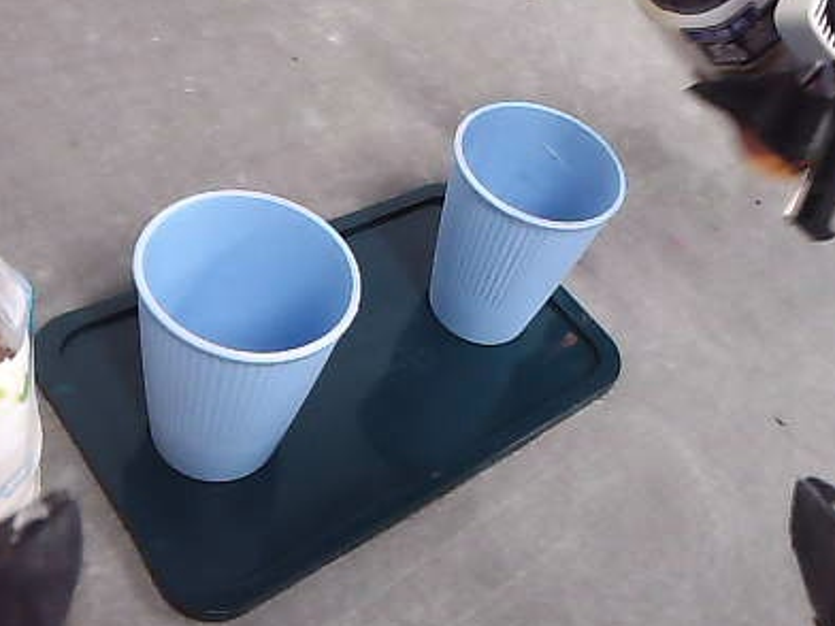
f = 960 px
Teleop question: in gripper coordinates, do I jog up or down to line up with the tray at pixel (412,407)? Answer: To aim directly at the tray at pixel (412,407), the end effector must shift, in its own frame, down.
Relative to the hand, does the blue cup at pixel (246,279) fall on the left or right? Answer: left
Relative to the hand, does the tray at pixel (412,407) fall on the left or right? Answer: left
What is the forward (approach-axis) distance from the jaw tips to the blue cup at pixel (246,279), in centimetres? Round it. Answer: Approx. 28 centimetres.
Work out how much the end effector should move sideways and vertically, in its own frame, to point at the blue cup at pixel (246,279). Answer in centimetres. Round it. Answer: The gripper should go 8 centimetres to the left and 7 centimetres down.
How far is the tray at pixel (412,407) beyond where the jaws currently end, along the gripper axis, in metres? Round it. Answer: Roughly 0.31 metres ahead of the tips.
